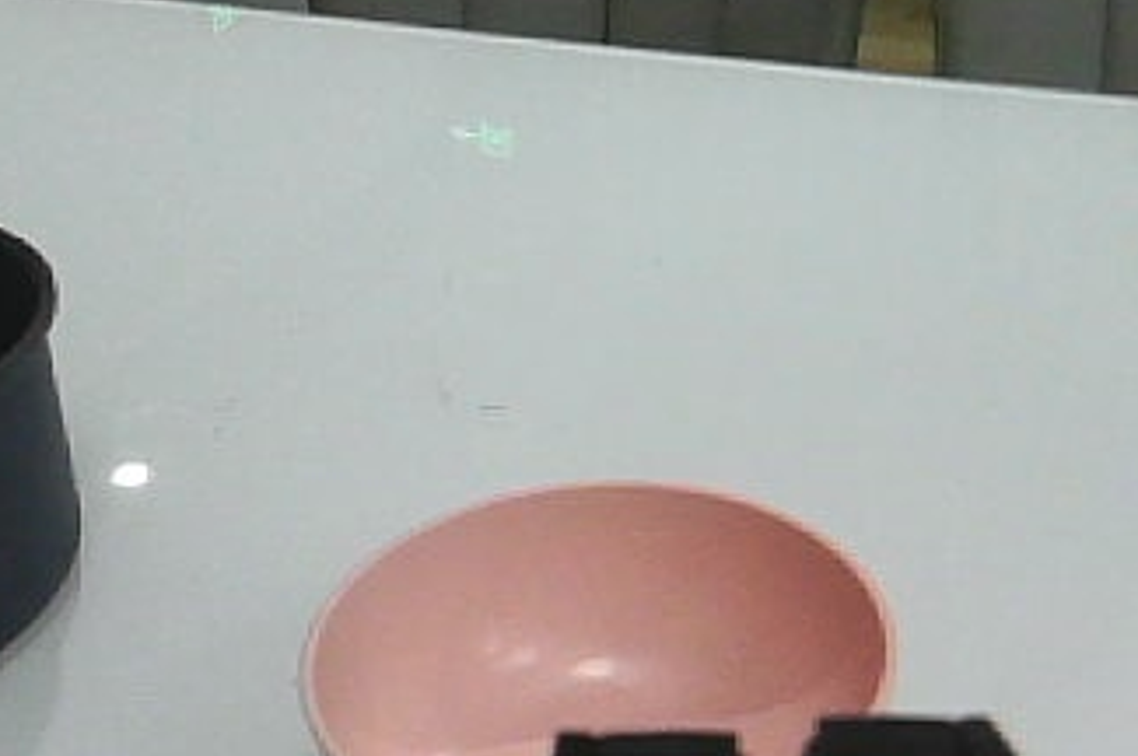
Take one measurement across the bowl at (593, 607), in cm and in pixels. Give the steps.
Physical span ≈ 13.3 cm
Opposite edges: (324, 748), (872, 589)
Span in pixels = √((872 - 324)² + (748 - 589)²) = 571 px
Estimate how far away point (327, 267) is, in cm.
70.3
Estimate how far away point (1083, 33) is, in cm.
121.6
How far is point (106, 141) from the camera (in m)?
0.827
